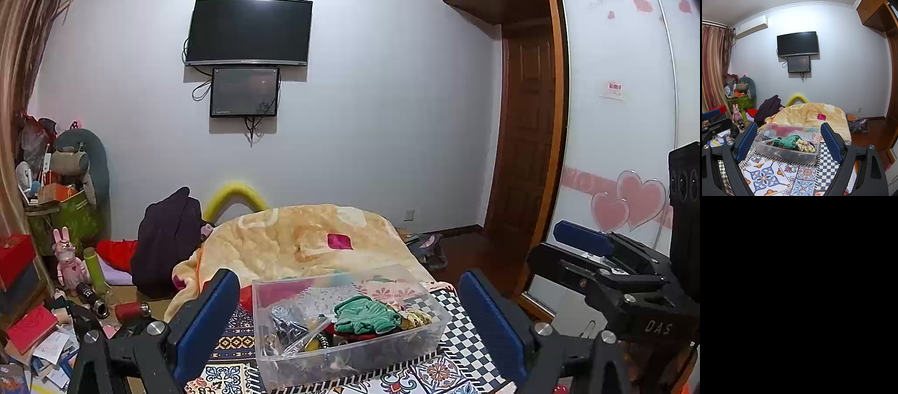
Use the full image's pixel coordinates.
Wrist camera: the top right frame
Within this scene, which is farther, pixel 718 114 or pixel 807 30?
pixel 807 30

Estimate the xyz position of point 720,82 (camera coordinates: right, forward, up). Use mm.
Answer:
(-1627, 1390, 333)

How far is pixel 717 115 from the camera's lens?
0.165 metres

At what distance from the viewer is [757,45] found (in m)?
1.593

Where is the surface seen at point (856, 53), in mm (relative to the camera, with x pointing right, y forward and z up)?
(1098, 1374, 827)

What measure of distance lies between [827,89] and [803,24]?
131.8 centimetres

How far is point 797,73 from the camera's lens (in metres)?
1.656

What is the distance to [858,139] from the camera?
3.914ft

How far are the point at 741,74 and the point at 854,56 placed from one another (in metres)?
2.433

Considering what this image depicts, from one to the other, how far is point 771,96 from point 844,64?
1562 millimetres

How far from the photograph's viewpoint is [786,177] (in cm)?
22.8

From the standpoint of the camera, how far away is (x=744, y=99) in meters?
1.564

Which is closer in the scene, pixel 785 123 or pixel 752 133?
pixel 752 133

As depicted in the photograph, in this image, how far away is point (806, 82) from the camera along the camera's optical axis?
167.6 cm

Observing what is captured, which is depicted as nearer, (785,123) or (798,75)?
(785,123)

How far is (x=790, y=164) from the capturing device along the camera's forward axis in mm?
287

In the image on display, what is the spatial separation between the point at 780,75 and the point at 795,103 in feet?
1.982

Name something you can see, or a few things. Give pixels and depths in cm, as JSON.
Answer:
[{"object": "patterned cloth", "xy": [767, 178], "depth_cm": 21.6}]
